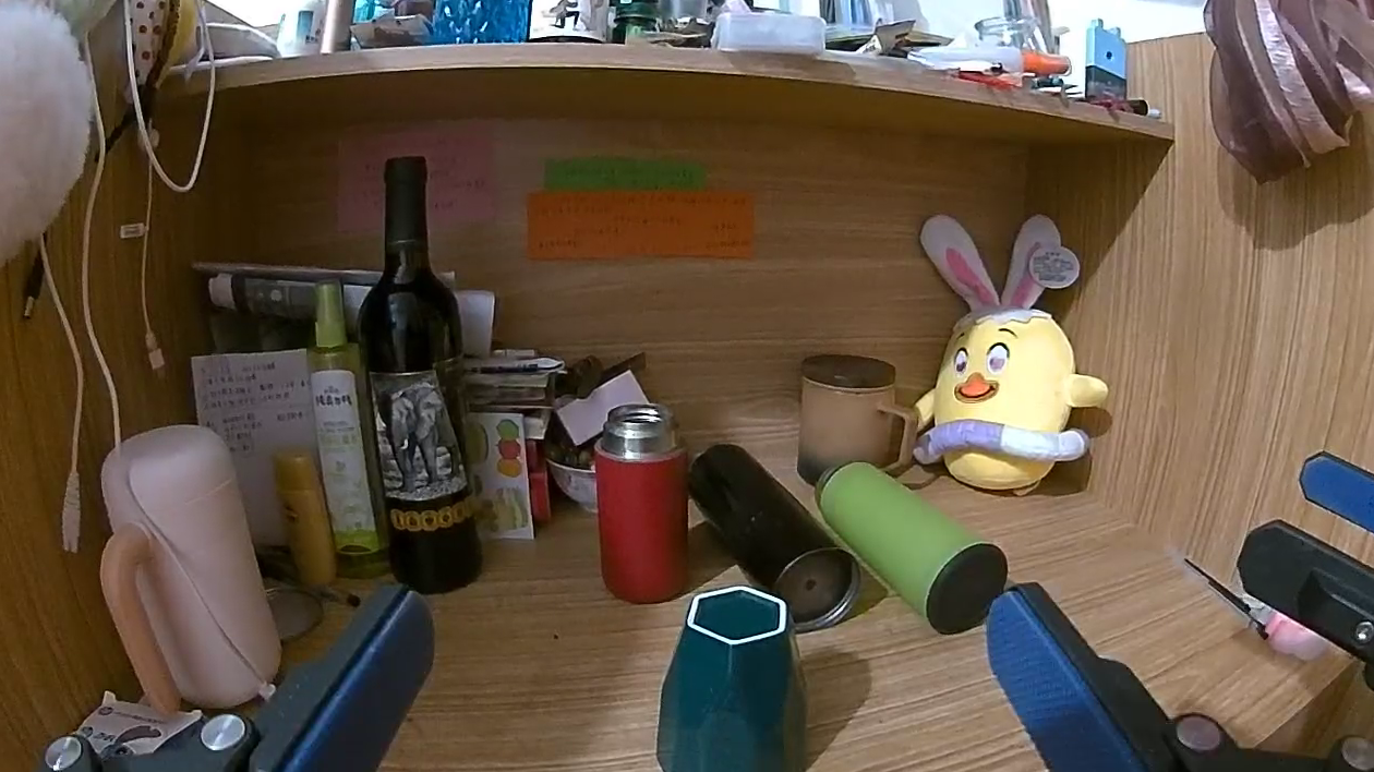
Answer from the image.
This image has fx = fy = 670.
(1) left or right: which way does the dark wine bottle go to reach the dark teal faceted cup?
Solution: Right.
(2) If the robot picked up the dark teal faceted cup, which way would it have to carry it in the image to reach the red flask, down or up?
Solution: Up.
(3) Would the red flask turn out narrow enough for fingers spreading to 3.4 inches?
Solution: Yes.
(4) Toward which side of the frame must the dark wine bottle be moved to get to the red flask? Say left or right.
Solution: Right.
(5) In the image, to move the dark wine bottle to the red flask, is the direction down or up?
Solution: Down.
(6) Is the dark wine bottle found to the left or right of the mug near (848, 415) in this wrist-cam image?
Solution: Left.
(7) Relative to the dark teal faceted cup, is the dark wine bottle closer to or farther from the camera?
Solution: Farther.
